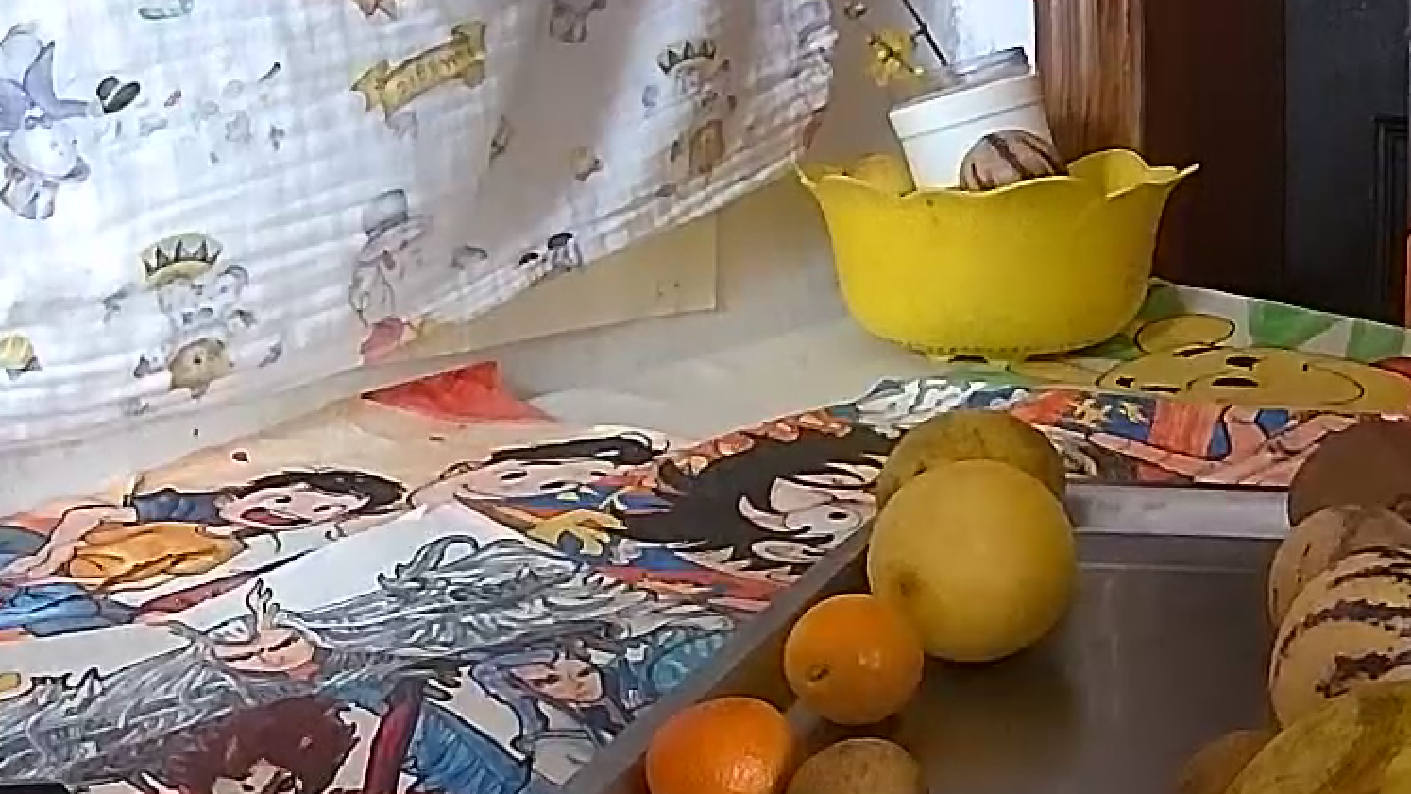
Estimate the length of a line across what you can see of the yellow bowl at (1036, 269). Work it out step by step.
Real size ≈ 16.8 cm
Edges: (836, 261), (1153, 251)
Size in pixels = √((1153 − 836)² + (261 − 251)²) = 317 px
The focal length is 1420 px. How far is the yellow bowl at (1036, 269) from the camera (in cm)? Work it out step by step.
Depth = focal length × real size / size in pixels = 1420 × 16.8 / 317 = 75.3 cm
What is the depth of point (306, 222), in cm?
54.8
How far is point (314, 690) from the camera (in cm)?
35.8
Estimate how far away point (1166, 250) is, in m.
0.90
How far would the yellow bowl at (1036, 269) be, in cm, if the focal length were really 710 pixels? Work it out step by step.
Depth = focal length × real size / size in pixels = 710 × 16.8 / 317 = 37.6 cm
